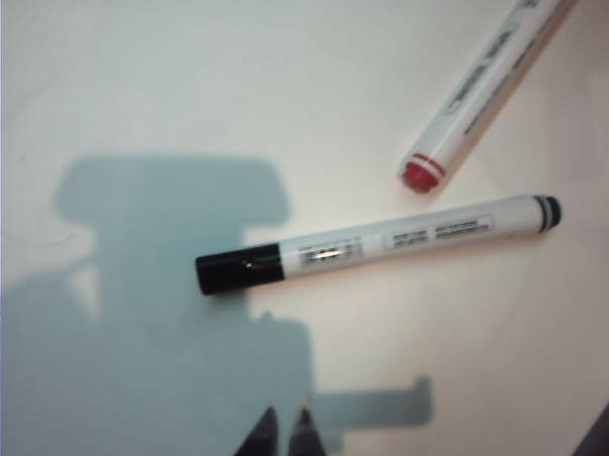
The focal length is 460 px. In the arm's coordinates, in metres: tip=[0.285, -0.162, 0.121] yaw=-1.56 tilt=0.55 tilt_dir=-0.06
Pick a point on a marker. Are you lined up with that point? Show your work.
Marker: pixel (523, 214)
Spot straight below the gripper: (298, 347)
Error right in the picture ~ 0.088 m
Error up in the picture ~ 0.055 m
Picture right, in the arm's axes = (cos(yaw), sin(yaw)) = (cos(-1.56), sin(-1.56)) = (0.011, -1.000)
Picture up, in the arm's axes = (-sin(yaw), cos(yaw)) = (1.000, 0.011)
Move = error right * picture right + error up * picture up = 0.088 * (0.011, -1.000) + 0.055 * (1.000, 0.011) = (0.056, -0.087) m
Target = tip + move = (0.285, -0.162) + (0.056, -0.087) = (0.341, -0.249) m
Distance to move = sqrt(0.056**2 + (-0.087)**2) = 0.103 m
Lined up (within 0.02 m)? 0.103 >= 0.02, so no
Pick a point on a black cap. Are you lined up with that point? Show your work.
Black cap: pixel (236, 269)
Spot straight below the gripper: (298, 347)
Error right in the picture ~ -0.024 m
Error up in the picture ~ 0.031 m
Picture right, in the arm's axes = (cos(yaw), sin(yaw)) = (cos(-1.56), sin(-1.56)) = (0.011, -1.000)
Picture up, in the arm's axes = (-sin(yaw), cos(yaw)) = (1.000, 0.011)
Move = error right * picture right + error up * picture up = -0.024 * (0.011, -1.000) + 0.031 * (1.000, 0.011) = (0.031, 0.024) m
Target = tip + move = (0.285, -0.162) + (0.031, 0.024) = (0.316, -0.138) m
Distance to move = sqrt(0.031**2 + 0.024**2) = 0.039 m
Lined up (within 0.02 m)? 0.039 >= 0.02, so no
